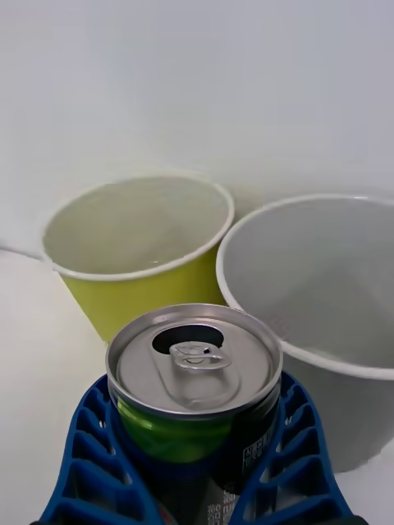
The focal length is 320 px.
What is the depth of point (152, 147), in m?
0.401
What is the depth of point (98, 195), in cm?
41.6
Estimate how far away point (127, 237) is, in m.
0.450
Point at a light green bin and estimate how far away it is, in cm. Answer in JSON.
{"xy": [139, 247], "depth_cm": 46.1}
